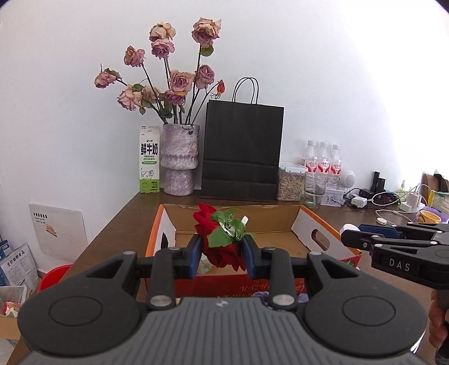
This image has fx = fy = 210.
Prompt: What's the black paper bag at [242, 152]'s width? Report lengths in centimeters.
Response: roughly 25.5 centimeters

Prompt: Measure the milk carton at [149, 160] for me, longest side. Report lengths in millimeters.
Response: Maybe 237 millimeters.

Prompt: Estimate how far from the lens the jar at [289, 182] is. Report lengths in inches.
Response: Somewhere near 28.3 inches.

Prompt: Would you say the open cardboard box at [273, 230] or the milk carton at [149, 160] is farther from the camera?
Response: The milk carton, by depth.

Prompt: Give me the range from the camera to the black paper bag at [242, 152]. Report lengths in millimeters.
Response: The black paper bag at [242, 152] sits about 682 millimeters away.

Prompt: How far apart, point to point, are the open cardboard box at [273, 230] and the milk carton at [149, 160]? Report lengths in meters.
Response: My estimate is 0.466 meters.

